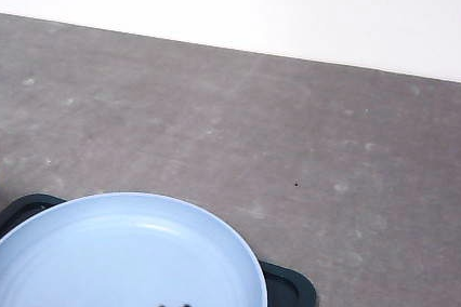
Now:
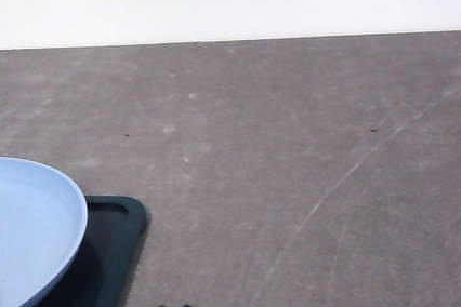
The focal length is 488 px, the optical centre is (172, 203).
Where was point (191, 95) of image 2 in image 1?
[367, 145]
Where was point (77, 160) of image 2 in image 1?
[245, 205]
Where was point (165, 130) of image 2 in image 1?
[337, 187]
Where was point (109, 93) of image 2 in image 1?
[280, 123]
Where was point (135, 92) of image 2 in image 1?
[307, 127]
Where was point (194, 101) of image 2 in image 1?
[370, 154]
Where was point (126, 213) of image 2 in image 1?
[296, 294]
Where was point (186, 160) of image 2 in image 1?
[359, 235]
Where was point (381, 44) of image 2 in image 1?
out of view
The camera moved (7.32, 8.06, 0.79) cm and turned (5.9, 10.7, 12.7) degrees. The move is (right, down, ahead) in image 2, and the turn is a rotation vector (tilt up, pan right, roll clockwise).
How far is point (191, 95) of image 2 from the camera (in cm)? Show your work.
Same point in image 1: (367, 145)
Lens distortion: small
With the camera's turn undone = (367, 145) rotated by (-5.9, -10.7, -12.7) degrees = (256, 168)
Shift in y = 168 − 95 = 73 px
Pixels from centre = 168 − 203 = -35 px
Depth = (focal length × move down − pixels from centre × move ahead) / shift = (488 × 8.06 − (-35) × 0.79) / 73 = (3933.28 − (-27.65)) / 73 = 3960.93 / 73 = 54.3 cm
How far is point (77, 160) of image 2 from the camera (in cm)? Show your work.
Same point in image 1: (245, 205)
Lens distortion: small
With the camera's turn undone = (245, 205) rotated by (-5.9, -10.7, -12.7) degrees = (158, 249)
Shift in y = 249 − 160 = 89 px
Pixels from centre = 249 − 203 = 46 px
Depth = (focal length × move down − pixels from centre × move ahead) / shift = (488 × 8.06 − 46 × 0.79) / 89 = (3933.28 − 36.34) / 89 = 3896.94 / 89 = 43.8 cm
